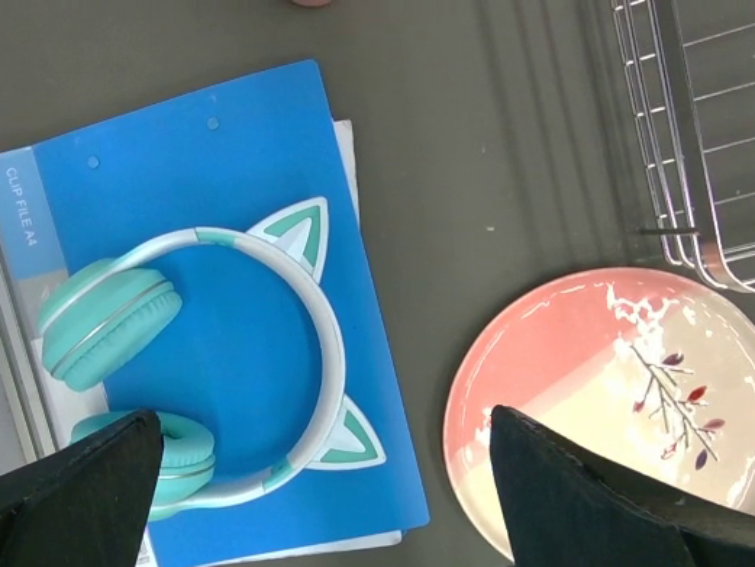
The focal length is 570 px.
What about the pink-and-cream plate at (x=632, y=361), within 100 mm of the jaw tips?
no
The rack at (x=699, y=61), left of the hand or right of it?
right
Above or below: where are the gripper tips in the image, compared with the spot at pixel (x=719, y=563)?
above
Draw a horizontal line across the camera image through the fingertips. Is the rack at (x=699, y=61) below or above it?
above
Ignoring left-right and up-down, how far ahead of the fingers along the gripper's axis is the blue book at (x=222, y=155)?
about 250 mm
